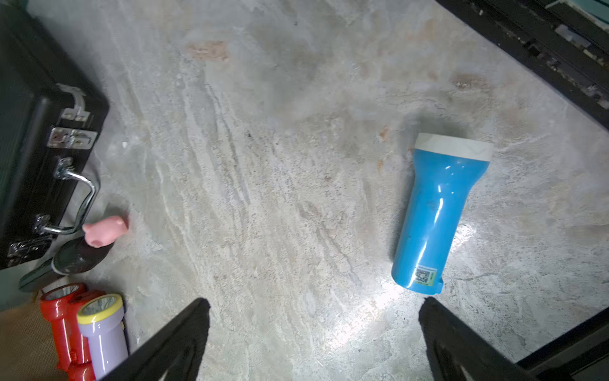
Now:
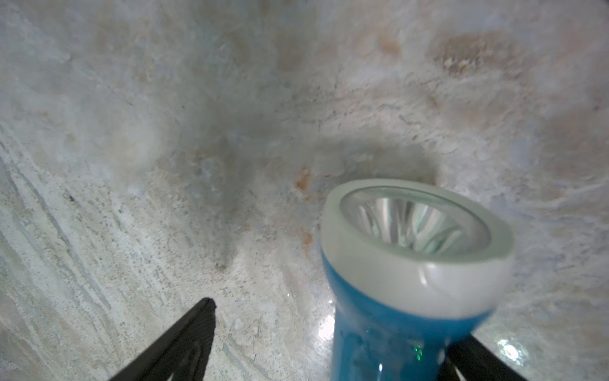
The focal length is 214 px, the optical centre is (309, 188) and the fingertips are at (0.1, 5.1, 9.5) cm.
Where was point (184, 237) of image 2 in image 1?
[310, 160]
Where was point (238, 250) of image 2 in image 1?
[340, 169]
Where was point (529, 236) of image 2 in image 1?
[492, 165]
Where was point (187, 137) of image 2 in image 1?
[327, 107]
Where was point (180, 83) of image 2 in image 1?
[330, 82]
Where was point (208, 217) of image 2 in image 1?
[328, 149]
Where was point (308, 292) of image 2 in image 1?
[376, 194]
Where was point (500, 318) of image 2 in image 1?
[478, 211]
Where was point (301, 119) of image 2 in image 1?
[388, 103]
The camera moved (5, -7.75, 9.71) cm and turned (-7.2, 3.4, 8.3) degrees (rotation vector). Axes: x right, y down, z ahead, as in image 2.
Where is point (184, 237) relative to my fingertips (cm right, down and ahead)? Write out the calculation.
In image 1: (310, 160)
Lens distortion: small
Corrected for the turn = (310, 160) rotated by (7.2, -3.4, -8.3) degrees = (291, 133)
Shift in x = 291 - 184 = 107 px
Pixels from centre = 291 - 309 = -18 px
Depth = (focal length * move right - pixels from centre * move ahead) / shift = (214 * 5 - (-18) * 9.71) / 107 = (1070 - (-174.78)) / 107 = 1244.78 / 107 = 11.6 cm
Right of the camera: about -6.8 cm
Down from the camera: about 2.5 cm
From the fingertips = (right, down, depth) - fingertips = (-6.8, 2.5, 11.6) - (0.1, 5.1, 9.5) = (-6.9, -2.6, 2.1) cm
Between the fingers? no
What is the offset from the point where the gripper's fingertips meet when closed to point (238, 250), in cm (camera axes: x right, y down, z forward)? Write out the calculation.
In image 1: (340, 169)
Lens distortion: small
Corrected for the turn = (340, 169) rotated by (7.2, -3.4, -8.3) degrees = (323, 138)
Shift in y = 138 - 250 = -112 px
Pixels from centre = 138 - 188 = -50 px
Depth = (focal length * move down - pixels from centre * move ahead) / shift = (214 * (-7.75) - (-50) * 9.71) / (-112) = (-1658.5 - (-485.5)) / (-112) = -1173 / (-112) = 10.5 cm
Right of the camera: about -3.5 cm
Down from the camera: about 2.8 cm
From the fingertips = (right, down, depth) - fingertips = (-3.5, 2.8, 10.5) - (0.1, 5.1, 9.5) = (-3.6, -2.3, 1.0) cm
Between the fingers? no
